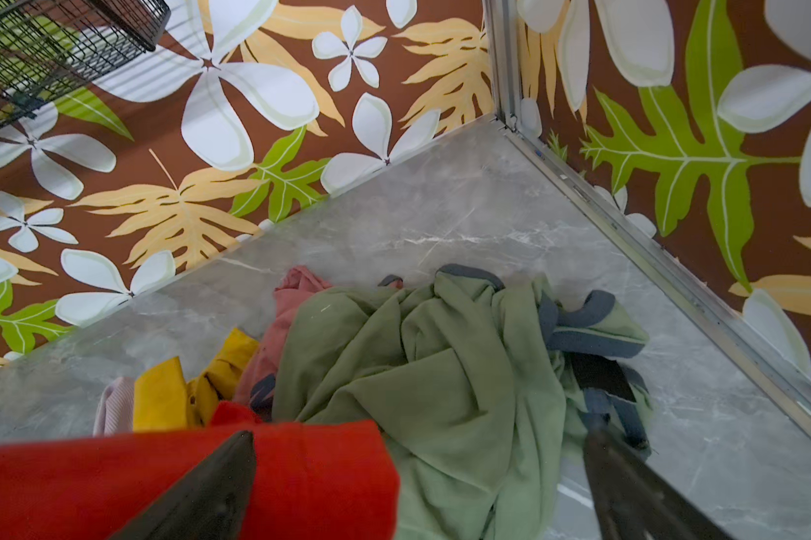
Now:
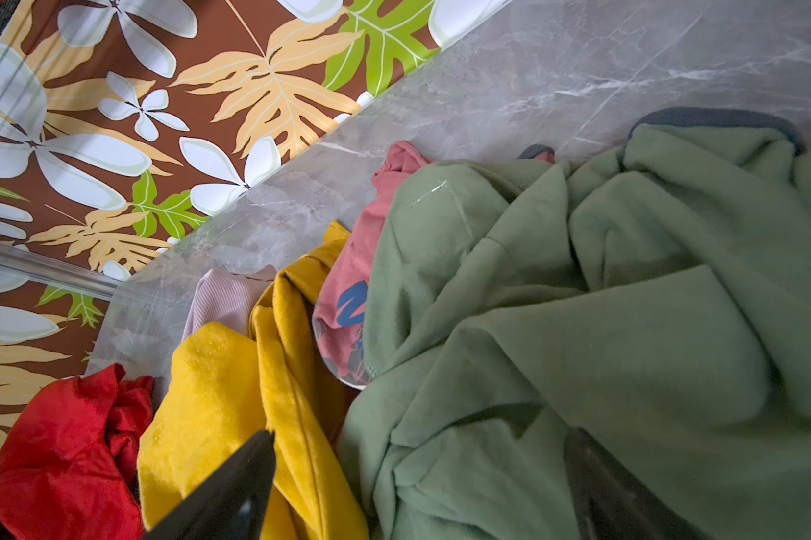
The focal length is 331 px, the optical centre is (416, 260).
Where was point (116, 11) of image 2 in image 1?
[31, 147]
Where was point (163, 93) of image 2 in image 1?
[58, 211]
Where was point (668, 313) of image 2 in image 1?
[434, 372]
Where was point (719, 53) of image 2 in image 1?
[483, 229]
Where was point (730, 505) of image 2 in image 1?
[458, 458]
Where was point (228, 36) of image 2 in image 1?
[144, 174]
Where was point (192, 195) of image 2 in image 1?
[59, 304]
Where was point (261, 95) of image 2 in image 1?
[167, 217]
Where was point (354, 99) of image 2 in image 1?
[256, 223]
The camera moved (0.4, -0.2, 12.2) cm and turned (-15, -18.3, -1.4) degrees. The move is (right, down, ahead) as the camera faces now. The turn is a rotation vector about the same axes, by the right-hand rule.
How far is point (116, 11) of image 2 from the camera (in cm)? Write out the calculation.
In image 1: (31, 147)
Lens distortion: small, but non-square pixels can throw off triangulation
Estimated depth ≈ 36.2 cm
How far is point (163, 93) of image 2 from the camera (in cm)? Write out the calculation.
In image 1: (58, 211)
Lens distortion: small, but non-square pixels can throw off triangulation
Estimated depth ≈ 44.0 cm
